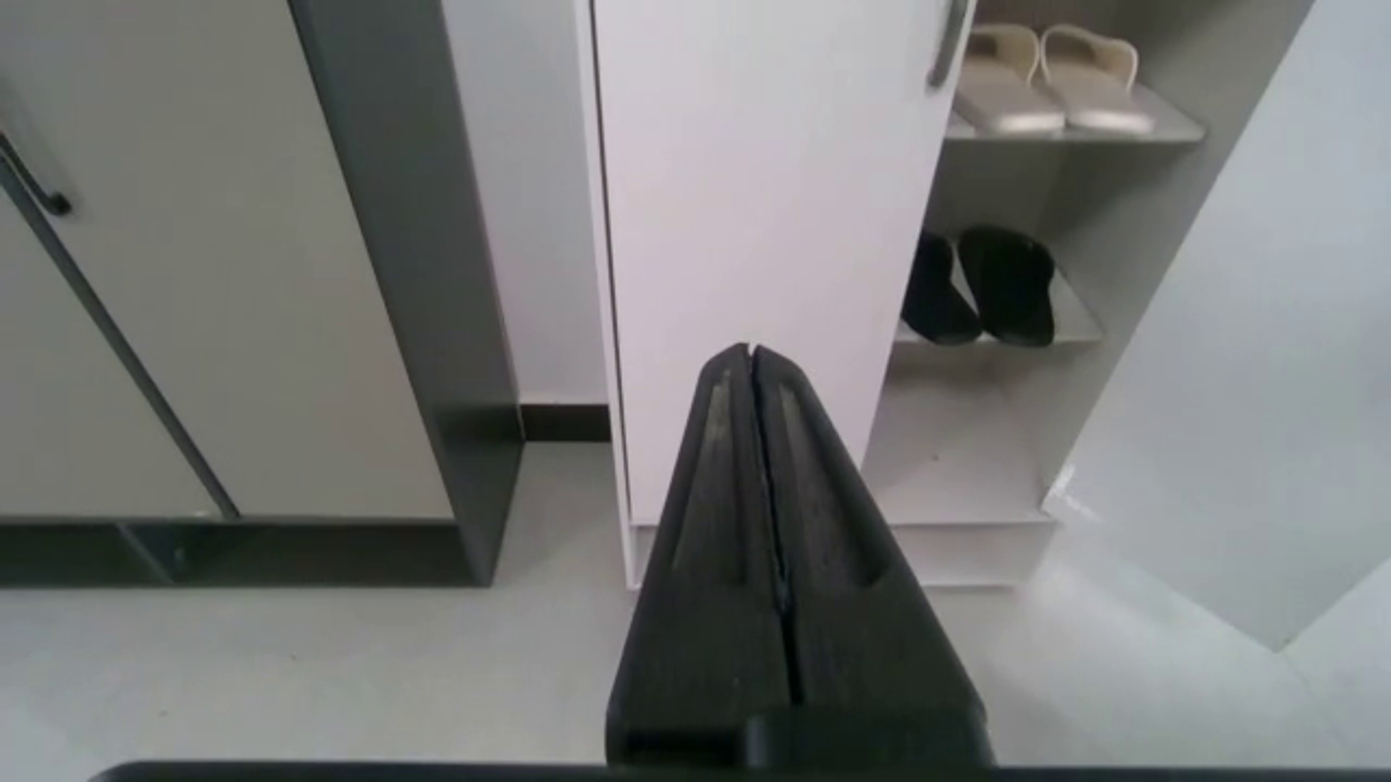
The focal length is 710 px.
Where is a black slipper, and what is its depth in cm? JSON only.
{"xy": [1007, 261], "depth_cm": 77.8}
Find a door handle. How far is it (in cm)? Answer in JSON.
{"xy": [55, 203], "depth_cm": 53.5}
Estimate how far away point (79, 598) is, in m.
0.88
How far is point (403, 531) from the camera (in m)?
0.82
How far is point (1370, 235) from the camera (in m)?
0.51
